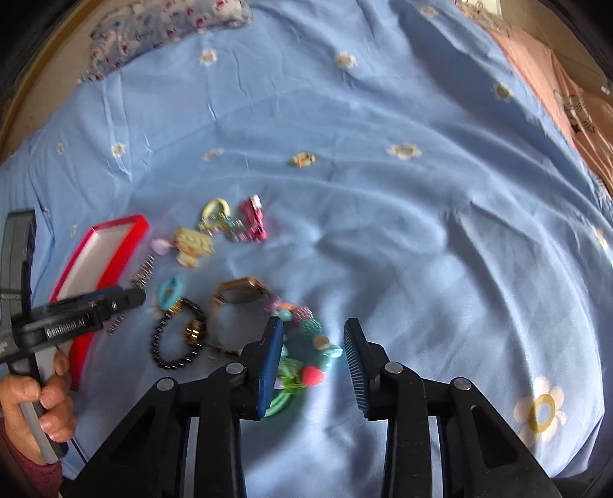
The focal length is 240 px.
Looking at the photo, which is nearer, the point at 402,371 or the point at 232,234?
the point at 402,371

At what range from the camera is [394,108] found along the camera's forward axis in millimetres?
351

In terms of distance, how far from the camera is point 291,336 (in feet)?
0.484

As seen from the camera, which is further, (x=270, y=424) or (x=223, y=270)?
(x=223, y=270)

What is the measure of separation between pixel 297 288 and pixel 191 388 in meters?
0.115

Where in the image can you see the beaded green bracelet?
(310, 345)

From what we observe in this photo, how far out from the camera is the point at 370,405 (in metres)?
0.066

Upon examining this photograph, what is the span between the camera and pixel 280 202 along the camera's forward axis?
0.762 ft

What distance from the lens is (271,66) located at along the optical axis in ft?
1.228

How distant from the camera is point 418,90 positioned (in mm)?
335

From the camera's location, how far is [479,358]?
0.106 metres

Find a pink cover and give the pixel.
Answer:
(582,115)

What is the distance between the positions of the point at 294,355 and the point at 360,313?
49 mm

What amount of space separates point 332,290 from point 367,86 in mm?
420

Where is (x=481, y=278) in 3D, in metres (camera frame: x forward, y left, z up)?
(0.137, -0.121, -0.012)

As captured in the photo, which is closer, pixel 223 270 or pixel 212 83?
pixel 223 270

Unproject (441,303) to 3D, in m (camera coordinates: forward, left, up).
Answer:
(0.133, -0.083, -0.026)

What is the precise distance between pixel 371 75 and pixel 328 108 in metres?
0.125

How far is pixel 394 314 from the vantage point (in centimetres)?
13.8
